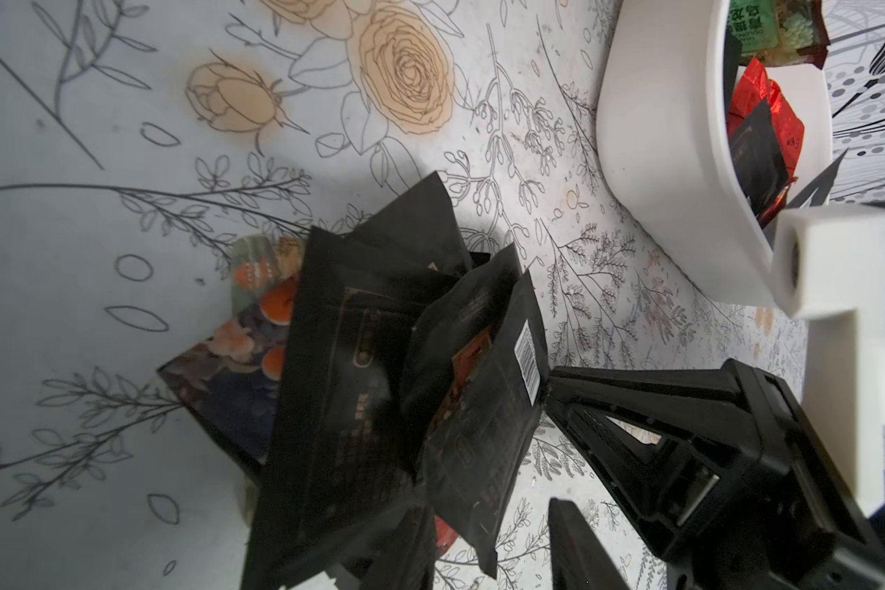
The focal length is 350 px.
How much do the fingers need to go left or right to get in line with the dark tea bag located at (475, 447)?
Left: 0.3 centimetres.

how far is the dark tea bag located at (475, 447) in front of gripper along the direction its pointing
Approximately 2.1 centimetres.

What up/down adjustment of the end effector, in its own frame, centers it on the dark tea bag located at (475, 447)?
Up: 0.2 centimetres.

